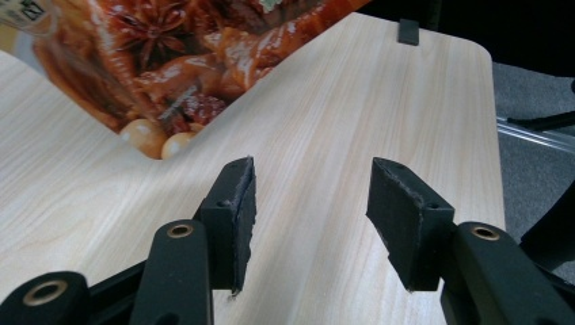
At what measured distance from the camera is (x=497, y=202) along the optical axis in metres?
0.19

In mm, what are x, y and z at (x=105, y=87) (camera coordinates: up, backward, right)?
(38, -147, -92)

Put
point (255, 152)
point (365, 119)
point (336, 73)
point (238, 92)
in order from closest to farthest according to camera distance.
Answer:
point (238, 92), point (255, 152), point (365, 119), point (336, 73)

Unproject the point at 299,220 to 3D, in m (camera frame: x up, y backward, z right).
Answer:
(-0.034, -0.174, 0.007)

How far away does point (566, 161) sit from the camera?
3.478 ft

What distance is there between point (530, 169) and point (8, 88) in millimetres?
1343

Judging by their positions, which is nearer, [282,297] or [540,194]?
[282,297]

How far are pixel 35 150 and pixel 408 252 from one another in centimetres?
23.1

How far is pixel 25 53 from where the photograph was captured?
0.12 meters

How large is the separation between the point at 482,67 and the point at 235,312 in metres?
0.30

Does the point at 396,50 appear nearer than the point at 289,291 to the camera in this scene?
No

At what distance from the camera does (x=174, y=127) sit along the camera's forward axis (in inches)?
6.80

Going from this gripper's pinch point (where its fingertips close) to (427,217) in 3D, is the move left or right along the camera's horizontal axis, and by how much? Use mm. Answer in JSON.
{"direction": "right", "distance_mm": 25}

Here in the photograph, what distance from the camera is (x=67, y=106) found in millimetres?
217

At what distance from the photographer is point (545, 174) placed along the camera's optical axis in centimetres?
102.3

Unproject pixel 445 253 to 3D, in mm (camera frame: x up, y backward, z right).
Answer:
(-23, -74, 40)

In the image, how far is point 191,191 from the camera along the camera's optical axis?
181mm

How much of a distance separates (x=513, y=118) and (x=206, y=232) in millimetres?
1453

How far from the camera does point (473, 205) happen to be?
0.19m

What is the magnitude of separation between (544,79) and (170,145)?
68.98 inches

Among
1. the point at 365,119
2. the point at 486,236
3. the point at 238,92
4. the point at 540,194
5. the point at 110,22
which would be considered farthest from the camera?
the point at 540,194

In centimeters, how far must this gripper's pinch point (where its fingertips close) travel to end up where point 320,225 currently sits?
6.7

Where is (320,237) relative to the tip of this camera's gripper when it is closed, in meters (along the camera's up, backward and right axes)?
(-0.035, -0.055, 0.009)

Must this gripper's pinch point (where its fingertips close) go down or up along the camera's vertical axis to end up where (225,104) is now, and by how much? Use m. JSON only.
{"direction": "up", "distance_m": 0.043}

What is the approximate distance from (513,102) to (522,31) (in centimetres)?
33.1

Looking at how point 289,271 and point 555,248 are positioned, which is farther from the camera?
point 555,248

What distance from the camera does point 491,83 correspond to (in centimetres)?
26.3
